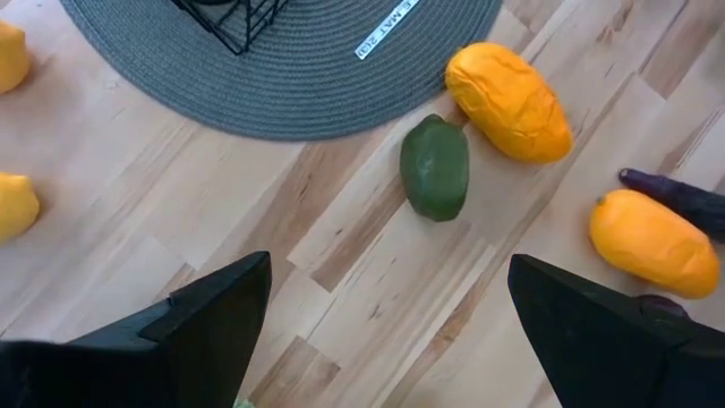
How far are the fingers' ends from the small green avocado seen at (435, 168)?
~15.7 centimetres
